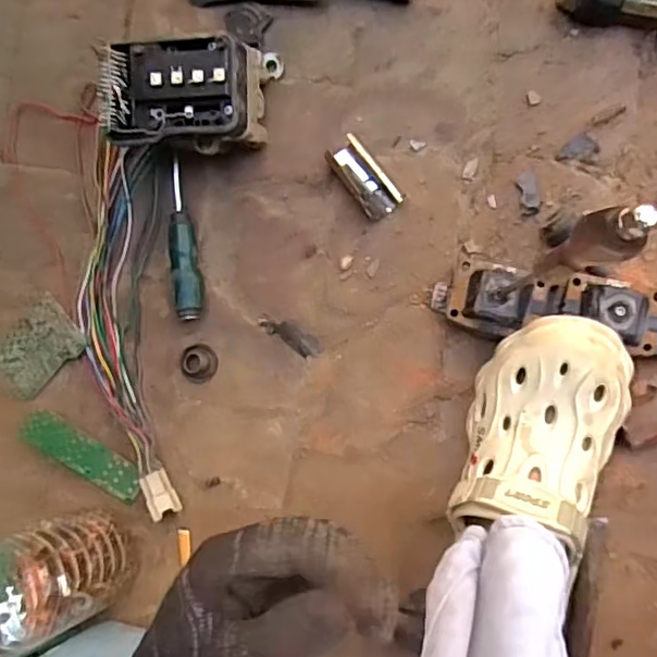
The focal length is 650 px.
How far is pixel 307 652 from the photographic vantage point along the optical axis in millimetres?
259

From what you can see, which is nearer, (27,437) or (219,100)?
(219,100)

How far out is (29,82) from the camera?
65.1 centimetres

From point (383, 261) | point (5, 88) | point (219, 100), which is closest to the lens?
point (219, 100)

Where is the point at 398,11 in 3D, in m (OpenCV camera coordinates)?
(0.063, -0.283, 0.577)

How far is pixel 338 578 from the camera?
26.8cm

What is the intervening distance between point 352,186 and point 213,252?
0.148 meters

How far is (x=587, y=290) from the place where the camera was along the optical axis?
50.5 centimetres

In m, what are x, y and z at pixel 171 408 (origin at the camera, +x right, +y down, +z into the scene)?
(-0.151, 0.077, 0.623)

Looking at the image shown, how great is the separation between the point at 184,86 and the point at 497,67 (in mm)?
269

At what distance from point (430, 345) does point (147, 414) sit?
0.910 ft

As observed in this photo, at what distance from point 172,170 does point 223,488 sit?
304 millimetres

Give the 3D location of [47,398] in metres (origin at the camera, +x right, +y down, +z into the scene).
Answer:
(-0.278, 0.069, 0.641)

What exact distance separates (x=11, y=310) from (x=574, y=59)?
0.580 metres

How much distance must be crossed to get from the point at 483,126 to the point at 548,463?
0.966ft

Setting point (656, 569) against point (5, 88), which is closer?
point (656, 569)

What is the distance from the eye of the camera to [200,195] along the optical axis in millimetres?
610

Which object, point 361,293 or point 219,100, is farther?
point 361,293

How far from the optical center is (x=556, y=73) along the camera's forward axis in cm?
55.5

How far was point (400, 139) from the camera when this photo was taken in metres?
0.578

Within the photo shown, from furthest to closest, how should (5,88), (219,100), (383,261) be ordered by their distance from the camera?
(5,88), (383,261), (219,100)

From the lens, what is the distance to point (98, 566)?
557 mm

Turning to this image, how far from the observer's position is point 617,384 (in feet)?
1.508
